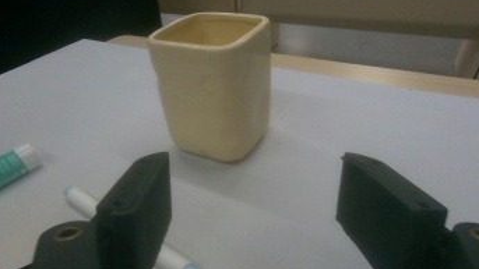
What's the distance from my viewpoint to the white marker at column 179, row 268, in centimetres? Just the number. 19.3
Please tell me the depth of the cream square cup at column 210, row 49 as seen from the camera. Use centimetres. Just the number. 21.7
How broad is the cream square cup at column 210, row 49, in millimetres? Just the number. 99
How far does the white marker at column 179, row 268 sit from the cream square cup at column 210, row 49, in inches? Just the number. 6.0
